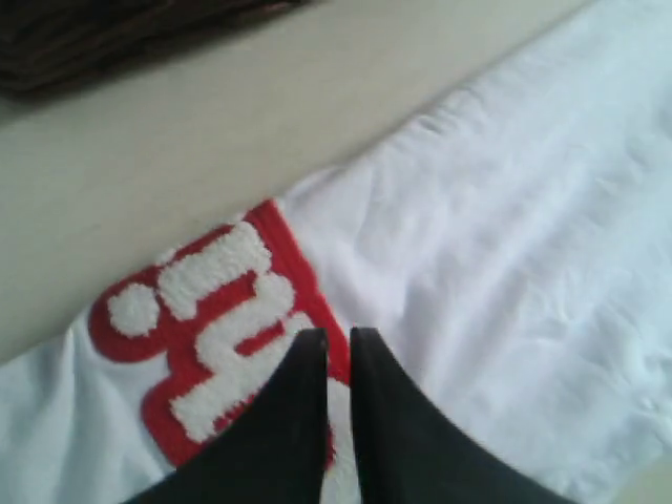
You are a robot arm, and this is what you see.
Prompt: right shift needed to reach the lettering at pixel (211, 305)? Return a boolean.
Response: False

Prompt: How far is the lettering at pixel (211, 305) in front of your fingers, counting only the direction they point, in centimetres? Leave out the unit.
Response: 10.7

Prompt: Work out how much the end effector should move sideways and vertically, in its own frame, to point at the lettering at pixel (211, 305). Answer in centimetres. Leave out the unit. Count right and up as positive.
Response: [-5.7, -4.3]

